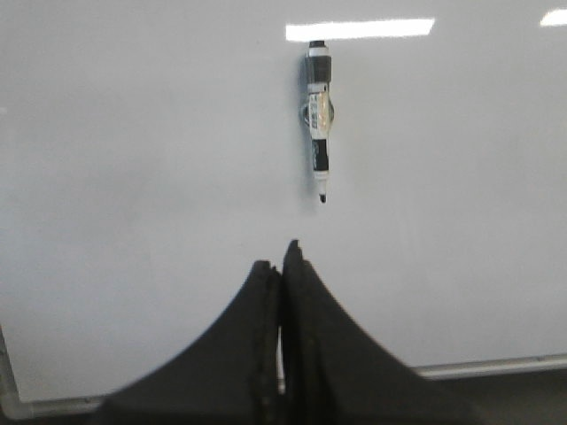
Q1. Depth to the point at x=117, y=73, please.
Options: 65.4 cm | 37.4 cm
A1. 37.4 cm

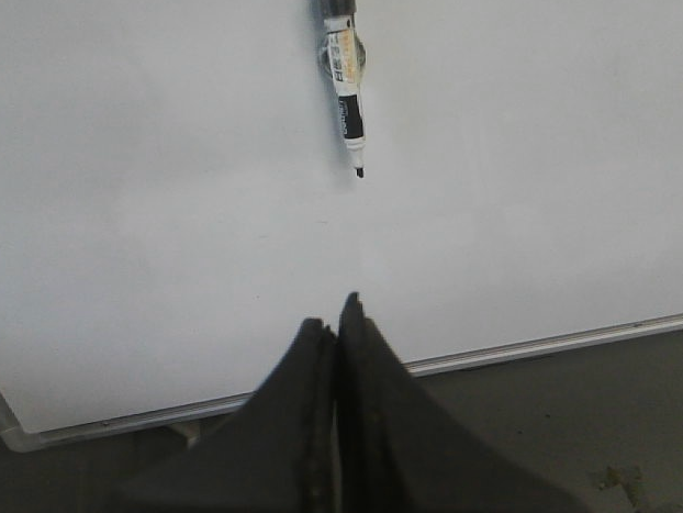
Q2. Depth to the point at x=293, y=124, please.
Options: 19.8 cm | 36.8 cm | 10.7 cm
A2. 36.8 cm

